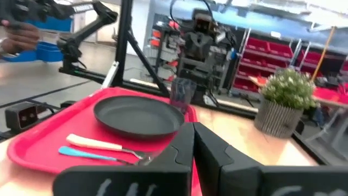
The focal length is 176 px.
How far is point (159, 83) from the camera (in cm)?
74.2
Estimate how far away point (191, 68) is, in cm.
67.1
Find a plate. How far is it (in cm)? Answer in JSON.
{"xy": [138, 115], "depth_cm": 52.3}
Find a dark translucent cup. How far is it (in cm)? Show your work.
Location: (182, 93)
Endpoints: (171, 91), (191, 98)
Apparent span = √((191 − 171)² + (98 − 91)²) = 21 px
Actual span ≈ 7.4 cm
Distance from the camera = focal length × actual span / apparent span = 176 × 7.4 / 21 = 62.0 cm
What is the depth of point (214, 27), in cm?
50.9
